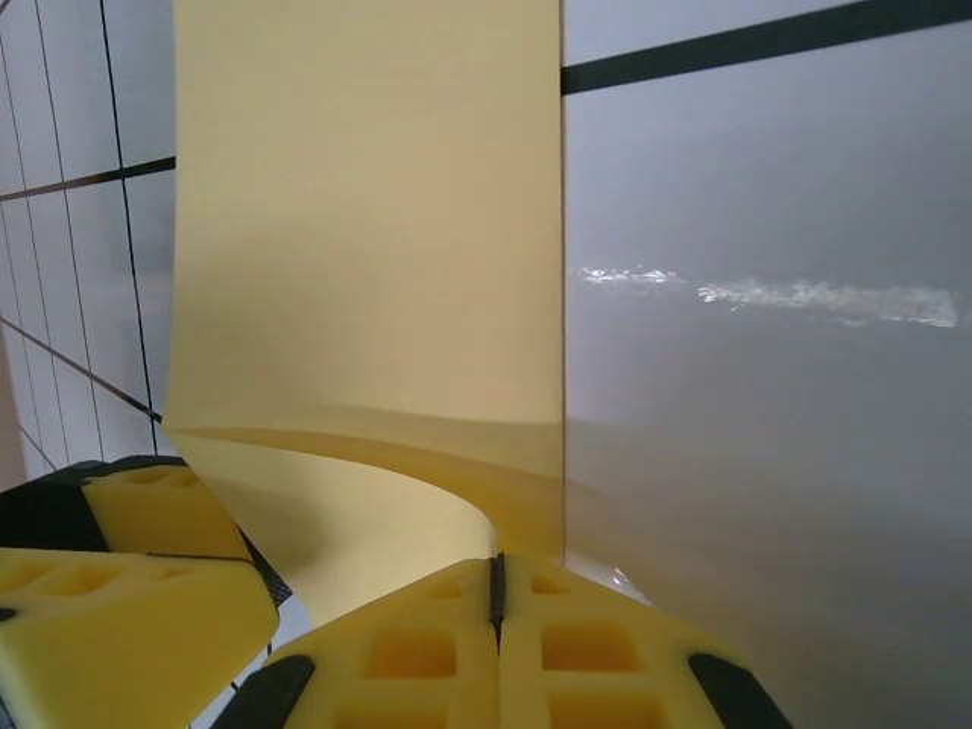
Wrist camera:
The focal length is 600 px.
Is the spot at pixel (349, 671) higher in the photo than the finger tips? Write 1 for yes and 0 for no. 0
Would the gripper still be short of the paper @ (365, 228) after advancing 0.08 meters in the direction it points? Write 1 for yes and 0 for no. 0
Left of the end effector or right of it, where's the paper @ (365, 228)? Left
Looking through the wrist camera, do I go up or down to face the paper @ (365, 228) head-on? Up
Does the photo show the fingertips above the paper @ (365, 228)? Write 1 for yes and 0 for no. 0
